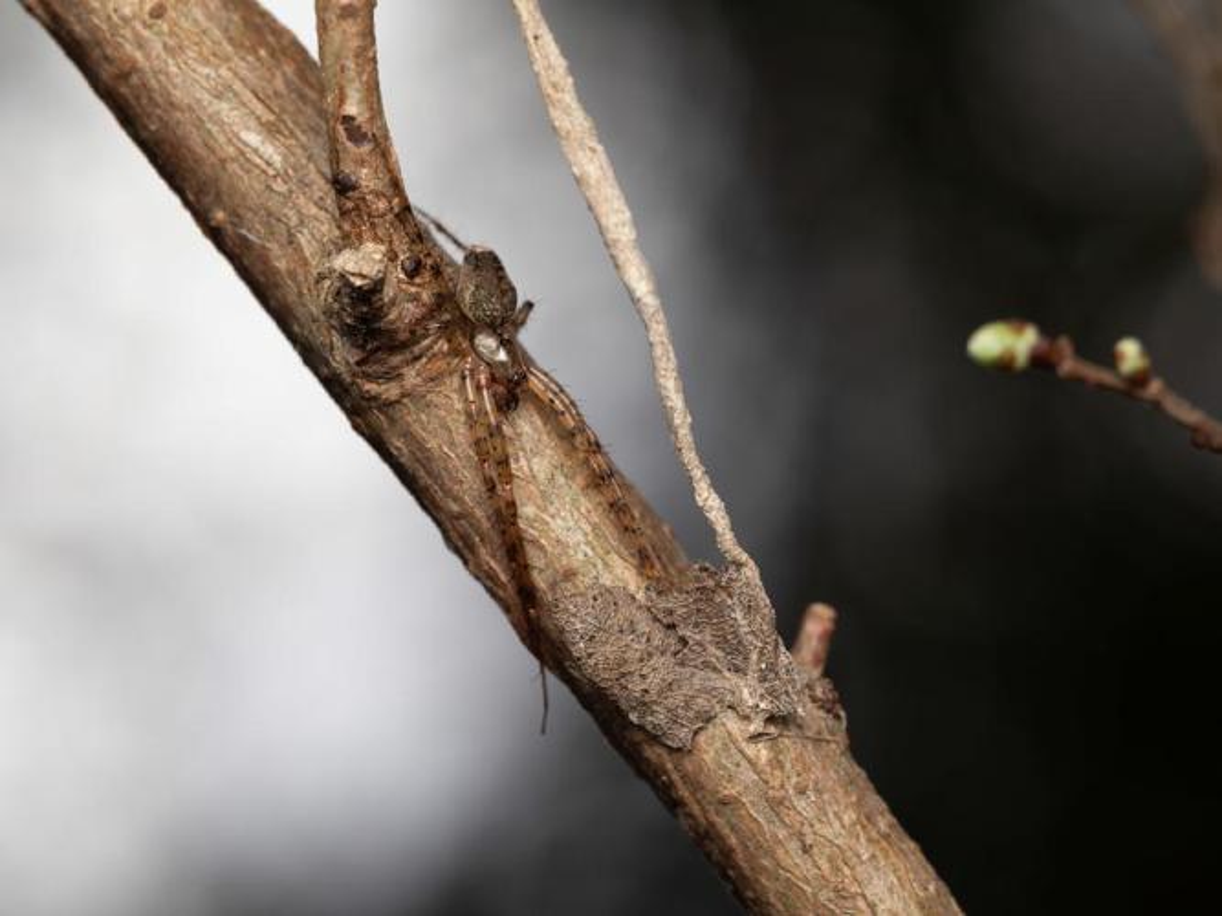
Next: overall length of the spider at x=501, y=400. [mm] Reply in plain English. close to 21 mm
How far away from the viewer does the spider at x=501, y=400 sit (mm)? Reply in plain English. I'd say 99 mm.
